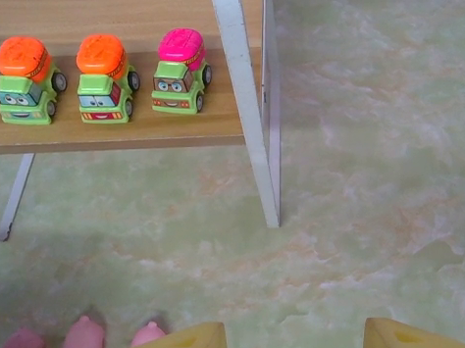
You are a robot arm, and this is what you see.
If a plate must go to the left of both the white shelf leg @ 242,80 and the pink pig @ 83,345 in the image, which one must it go beside, the white shelf leg @ 242,80 or the pink pig @ 83,345?
the pink pig
Would the camera flash's light be weaker by the time it reached the pink-topped toy @ 142,334 than at the white shelf leg @ 242,80?
yes
Does the pink-topped toy @ 142,334 miss out on being the less distant of it and the white shelf leg @ 242,80 from the lens?
yes
Which of the pink pig @ 83,345 or the white shelf leg @ 242,80 would come nearer the other if slid rightward in the camera's view?
the pink pig
